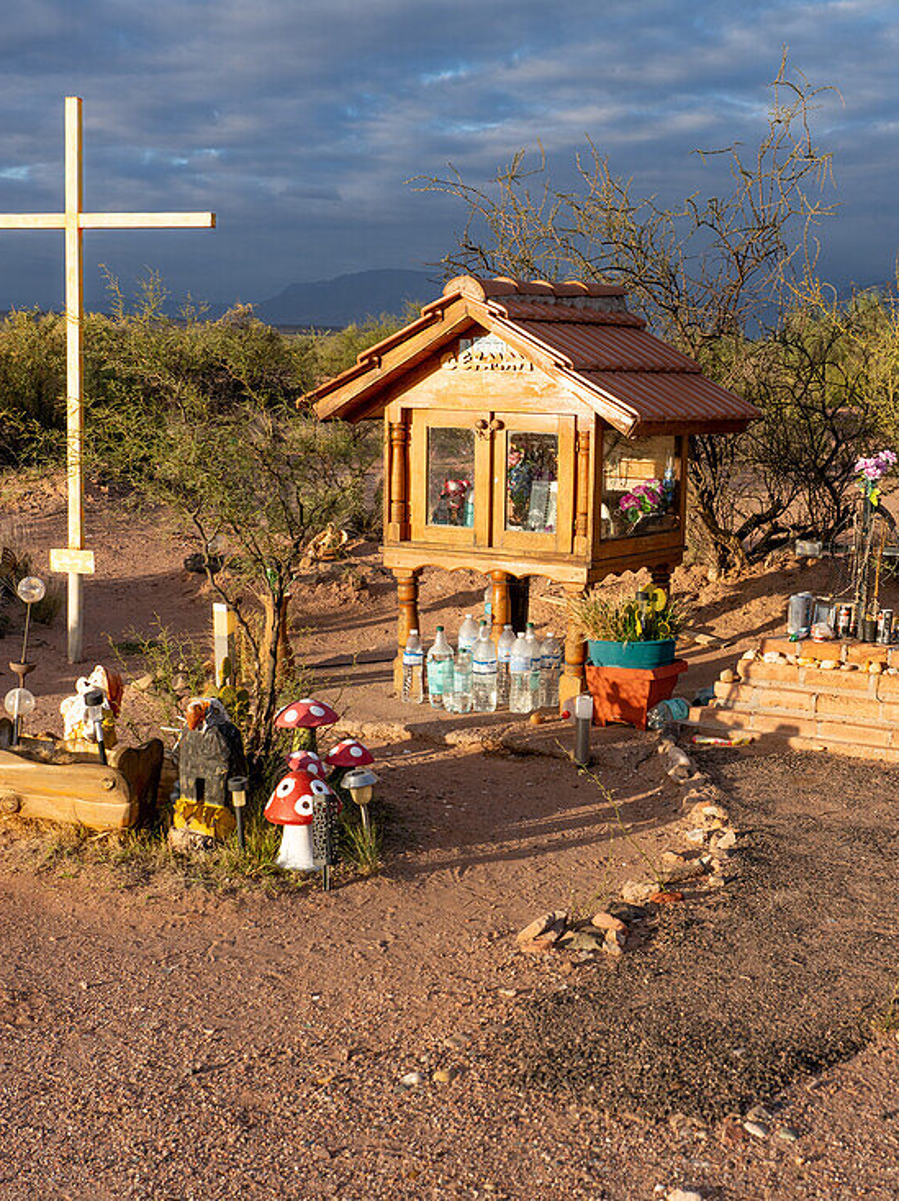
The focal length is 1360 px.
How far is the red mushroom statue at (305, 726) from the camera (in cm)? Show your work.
Edges: (328, 704), (293, 749)
Real size ~ 28.0 cm
Size in the image = sqrt((328 - 293)**2 + (749 - 704)**2) = 57 px
Distance from the camera = focal length * real size / size in the image = 1360 * 28.0 / 57 = 668.1 cm
